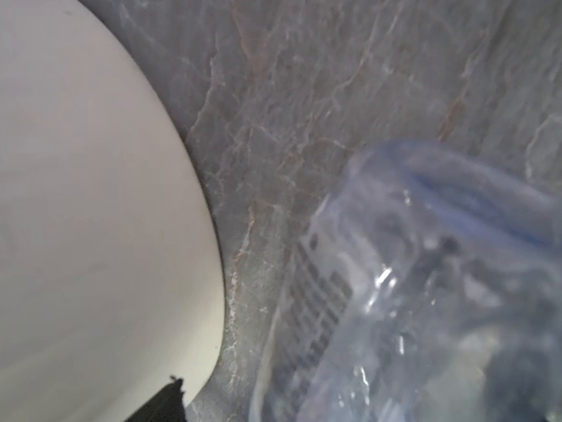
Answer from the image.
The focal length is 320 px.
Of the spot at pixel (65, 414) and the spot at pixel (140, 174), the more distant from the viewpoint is the spot at pixel (140, 174).
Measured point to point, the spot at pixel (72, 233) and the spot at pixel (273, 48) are 2.9 inches apart.
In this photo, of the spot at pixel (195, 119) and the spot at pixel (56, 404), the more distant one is the spot at pixel (195, 119).
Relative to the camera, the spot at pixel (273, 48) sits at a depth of 3.8 inches.
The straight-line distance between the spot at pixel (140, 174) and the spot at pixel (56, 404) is 2.4 inches.
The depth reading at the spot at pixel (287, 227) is 4.5 inches.
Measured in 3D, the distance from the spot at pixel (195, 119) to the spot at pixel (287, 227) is 2.0 inches.
